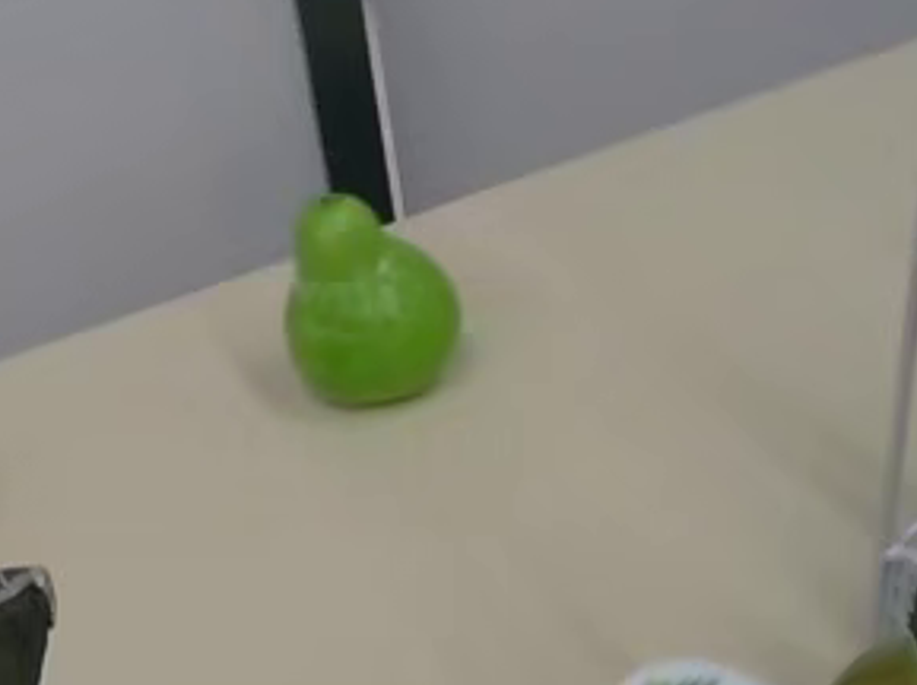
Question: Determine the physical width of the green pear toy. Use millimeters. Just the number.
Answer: 70

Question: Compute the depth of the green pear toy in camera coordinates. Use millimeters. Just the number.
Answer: 512

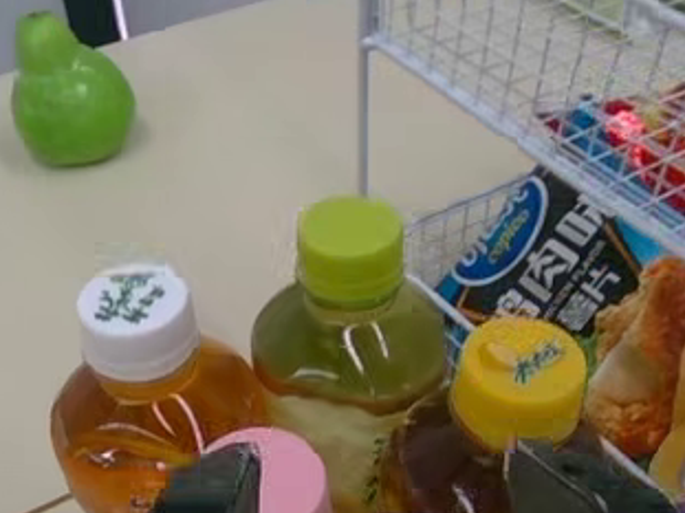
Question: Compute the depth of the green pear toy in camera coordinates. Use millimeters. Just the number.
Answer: 515

